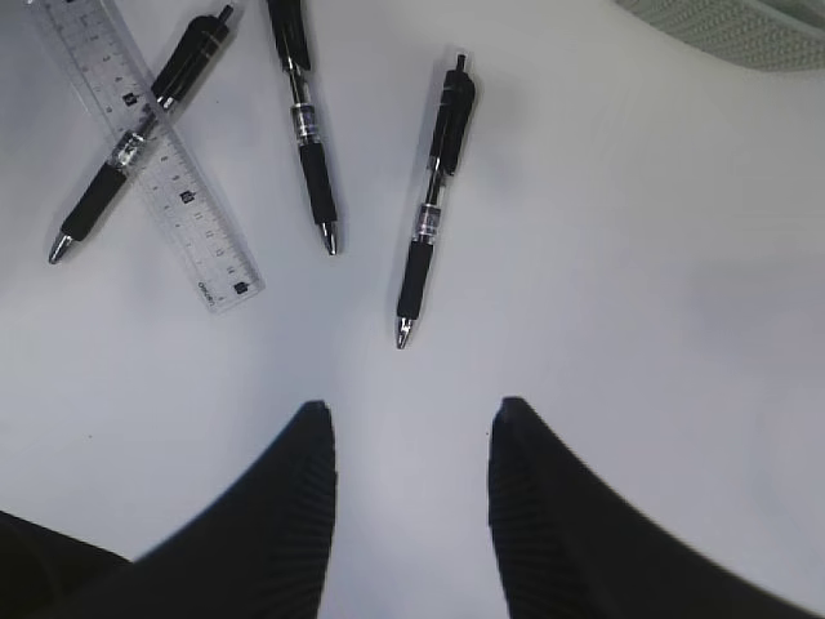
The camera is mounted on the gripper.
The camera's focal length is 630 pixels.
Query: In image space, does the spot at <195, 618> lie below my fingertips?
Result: Yes.
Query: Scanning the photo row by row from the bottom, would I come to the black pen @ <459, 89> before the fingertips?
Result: No.
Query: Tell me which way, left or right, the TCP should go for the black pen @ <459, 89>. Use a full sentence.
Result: Measured against the claw, the black pen @ <459, 89> lies right.
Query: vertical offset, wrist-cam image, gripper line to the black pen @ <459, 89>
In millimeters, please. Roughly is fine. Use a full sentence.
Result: According to the wrist camera, the black pen @ <459, 89> sits relative to the claw's center line at 33 millimeters up.
